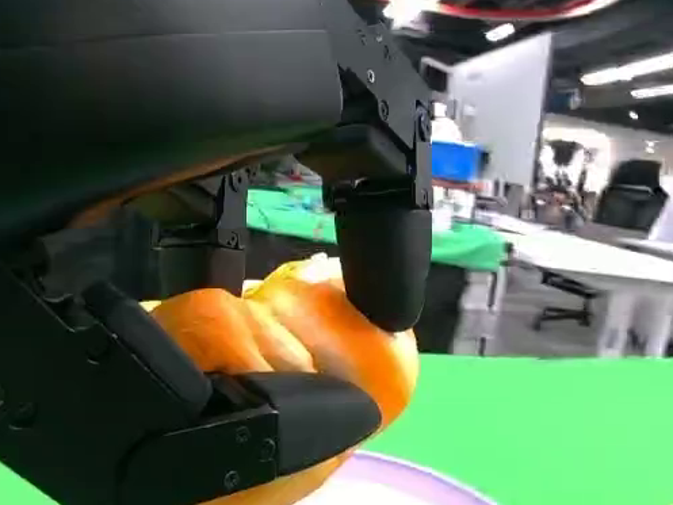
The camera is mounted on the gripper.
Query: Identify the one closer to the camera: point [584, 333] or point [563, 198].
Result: Point [584, 333].
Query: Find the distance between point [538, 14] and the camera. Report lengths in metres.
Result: 5.63 meters.
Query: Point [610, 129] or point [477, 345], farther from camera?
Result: Point [610, 129].
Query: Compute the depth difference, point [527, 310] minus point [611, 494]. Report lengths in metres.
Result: 3.27 meters.
